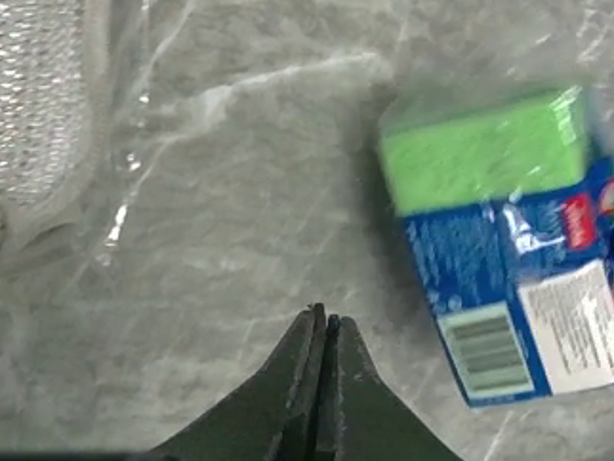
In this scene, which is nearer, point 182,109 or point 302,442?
point 302,442

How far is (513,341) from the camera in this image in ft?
0.976

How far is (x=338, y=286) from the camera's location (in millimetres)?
327

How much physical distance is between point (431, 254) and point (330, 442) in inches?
8.54

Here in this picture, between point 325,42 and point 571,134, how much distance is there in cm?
10.5

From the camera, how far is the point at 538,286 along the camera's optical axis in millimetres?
287

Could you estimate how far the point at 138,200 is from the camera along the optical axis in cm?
26.5

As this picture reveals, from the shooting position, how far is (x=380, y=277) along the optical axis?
34.2 cm

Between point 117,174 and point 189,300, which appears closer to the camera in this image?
point 117,174

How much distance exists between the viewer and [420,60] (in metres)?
0.338

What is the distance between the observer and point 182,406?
0.287m

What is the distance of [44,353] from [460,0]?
0.781 feet

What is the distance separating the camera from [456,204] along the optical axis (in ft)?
0.937

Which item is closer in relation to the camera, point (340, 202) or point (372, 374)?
point (372, 374)

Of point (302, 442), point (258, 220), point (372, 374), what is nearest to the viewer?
point (302, 442)

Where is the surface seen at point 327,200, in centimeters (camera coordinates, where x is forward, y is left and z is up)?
(31.6, -0.9, 1.2)

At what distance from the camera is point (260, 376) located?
0.108 metres

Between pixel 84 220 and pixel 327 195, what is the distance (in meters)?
0.104

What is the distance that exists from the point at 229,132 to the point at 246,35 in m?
0.037

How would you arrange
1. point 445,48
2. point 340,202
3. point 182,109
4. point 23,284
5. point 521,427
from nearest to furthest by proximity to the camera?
point 23,284, point 182,109, point 340,202, point 445,48, point 521,427

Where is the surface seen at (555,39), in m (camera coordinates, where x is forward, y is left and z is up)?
(0.397, -0.135, 0.104)

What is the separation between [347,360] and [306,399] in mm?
17

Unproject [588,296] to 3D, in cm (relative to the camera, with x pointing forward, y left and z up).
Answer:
(28.4, -11.0, -2.6)
